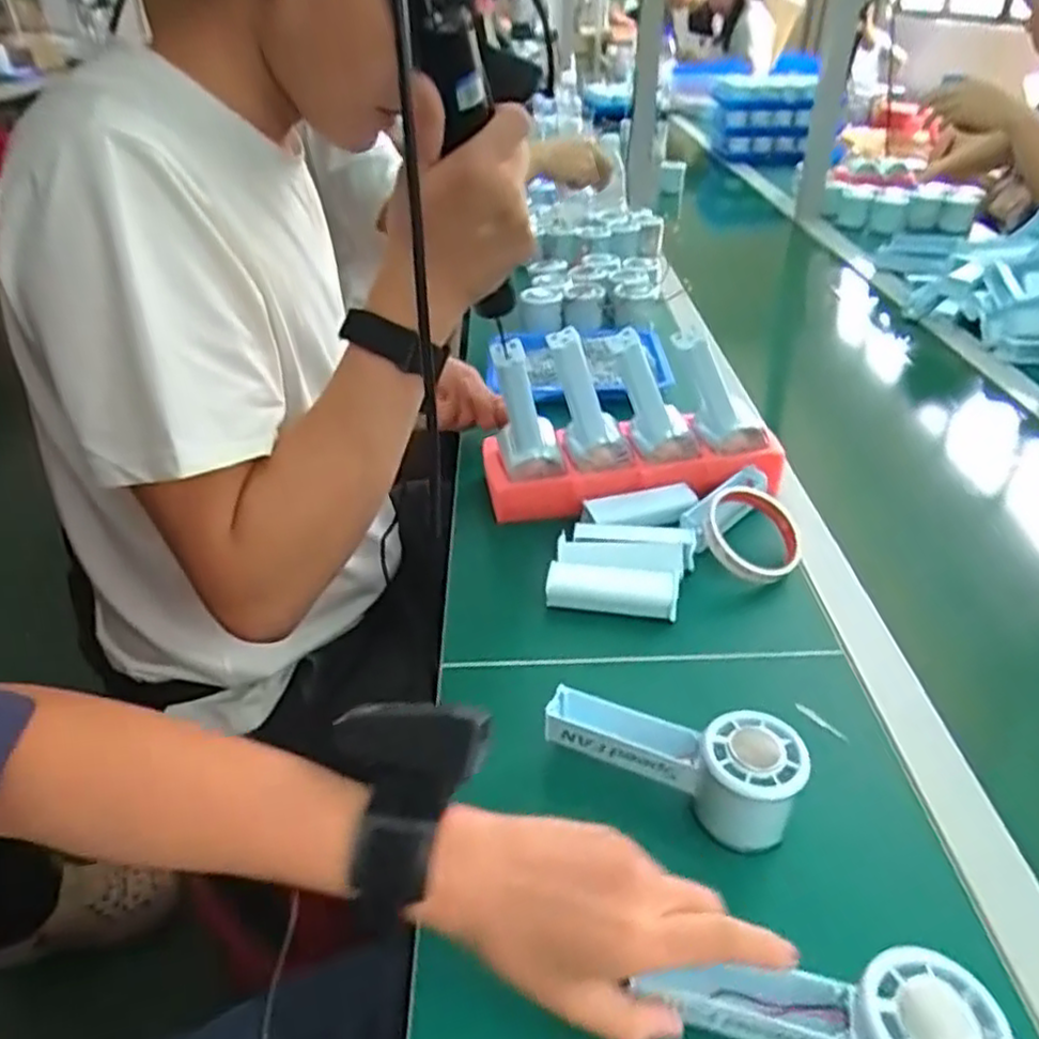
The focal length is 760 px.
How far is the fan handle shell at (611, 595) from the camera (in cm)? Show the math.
Endpoints: (545, 581), (678, 597)
Physical size ≈ 10.6 cm
Size in the image = √((678 - 545)² + (597 - 581)²) = 134 px
Depth = focal length × physical size / size in the image = 760 × 10.6 / 134 = 60.1 cm
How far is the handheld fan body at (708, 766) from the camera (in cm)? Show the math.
Endpoints: (556, 687), (794, 806)
Physical size ≈ 16.1 cm
Size in the image = √((794 - 556)² + (806 - 687)²) = 266 px
Depth = focal length × physical size / size in the image = 760 × 16.1 / 266 = 46.0 cm
